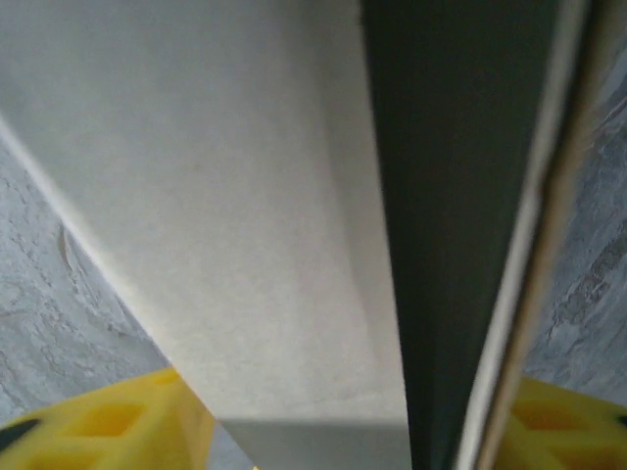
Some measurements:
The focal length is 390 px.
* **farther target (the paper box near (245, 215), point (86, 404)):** point (86, 404)
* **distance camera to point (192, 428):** 3.1 inches
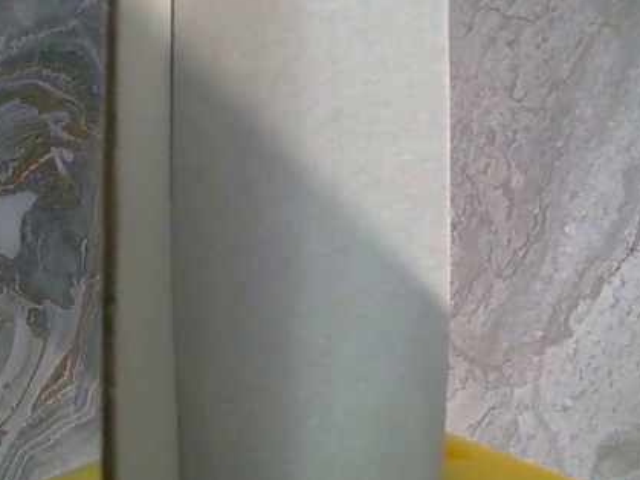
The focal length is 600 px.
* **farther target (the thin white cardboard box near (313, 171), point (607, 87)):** point (607, 87)
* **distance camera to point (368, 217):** 2.3 inches
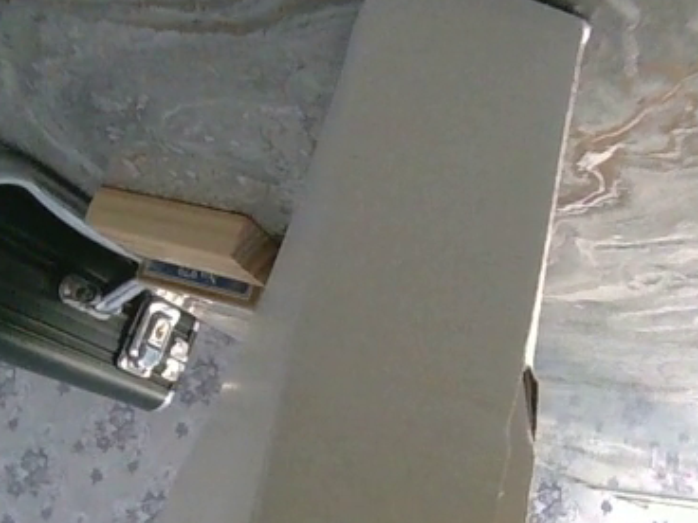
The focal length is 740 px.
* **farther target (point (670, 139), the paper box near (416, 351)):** point (670, 139)
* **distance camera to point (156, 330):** 14.4 inches
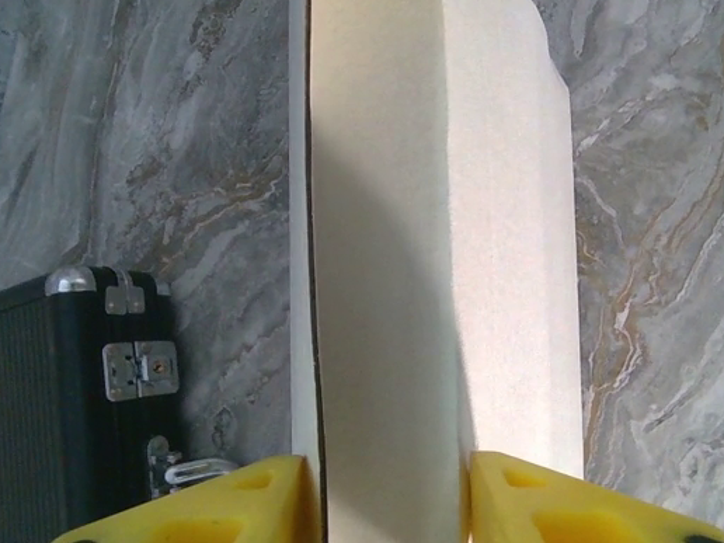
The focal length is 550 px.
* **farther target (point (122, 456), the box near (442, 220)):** point (122, 456)
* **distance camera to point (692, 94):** 7.4 inches
